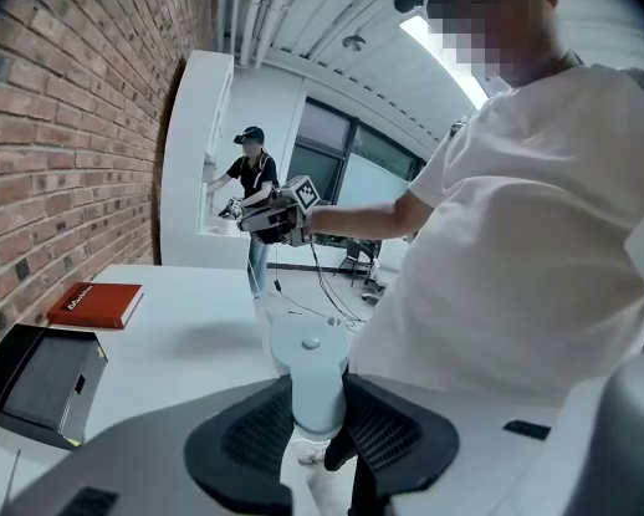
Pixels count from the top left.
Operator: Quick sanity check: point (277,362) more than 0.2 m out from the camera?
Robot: No.
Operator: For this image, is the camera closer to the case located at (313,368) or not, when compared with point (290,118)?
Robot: Yes.
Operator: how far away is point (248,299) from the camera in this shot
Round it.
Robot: Around 60 cm.
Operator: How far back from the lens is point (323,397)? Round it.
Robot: Around 9 cm.
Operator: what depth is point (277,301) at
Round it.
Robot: Around 195 cm.
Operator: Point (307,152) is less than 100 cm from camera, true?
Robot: No.
